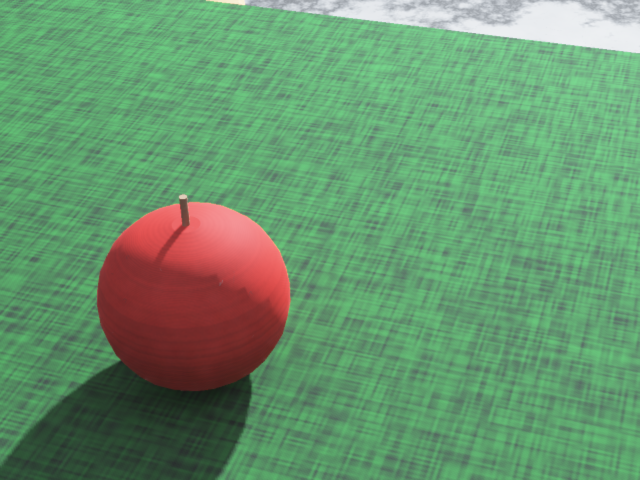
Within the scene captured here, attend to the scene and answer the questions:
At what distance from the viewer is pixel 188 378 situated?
0.346 meters

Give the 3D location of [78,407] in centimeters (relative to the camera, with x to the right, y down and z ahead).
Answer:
(-7.8, 5.4, 36.5)

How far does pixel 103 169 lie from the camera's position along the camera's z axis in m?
0.481

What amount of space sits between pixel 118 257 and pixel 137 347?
0.029 metres

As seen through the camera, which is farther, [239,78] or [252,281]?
[239,78]

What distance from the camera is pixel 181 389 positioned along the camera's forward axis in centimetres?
35.4

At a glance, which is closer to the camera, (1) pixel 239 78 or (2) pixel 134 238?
(2) pixel 134 238

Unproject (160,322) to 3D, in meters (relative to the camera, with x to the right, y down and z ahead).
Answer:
(-0.047, 0.024, 0.335)

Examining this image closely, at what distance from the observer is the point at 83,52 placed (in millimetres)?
571

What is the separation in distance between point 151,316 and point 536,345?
133mm

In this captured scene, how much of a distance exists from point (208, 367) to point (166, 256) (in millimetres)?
36

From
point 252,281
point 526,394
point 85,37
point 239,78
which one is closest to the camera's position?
point 252,281

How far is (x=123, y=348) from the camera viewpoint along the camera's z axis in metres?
0.347

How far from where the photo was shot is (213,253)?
340 millimetres

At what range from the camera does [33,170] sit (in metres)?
0.482

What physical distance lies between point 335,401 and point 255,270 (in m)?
0.053

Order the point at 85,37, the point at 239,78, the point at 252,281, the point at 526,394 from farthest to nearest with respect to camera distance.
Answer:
the point at 85,37, the point at 239,78, the point at 526,394, the point at 252,281

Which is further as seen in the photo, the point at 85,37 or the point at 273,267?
the point at 85,37

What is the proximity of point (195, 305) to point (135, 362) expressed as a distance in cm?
3.0

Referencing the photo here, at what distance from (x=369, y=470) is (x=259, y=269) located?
69mm

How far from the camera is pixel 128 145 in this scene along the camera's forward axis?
496 mm

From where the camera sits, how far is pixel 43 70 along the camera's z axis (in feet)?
1.824

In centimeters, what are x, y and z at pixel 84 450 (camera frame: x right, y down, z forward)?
(-7.3, 6.5, 35.0)
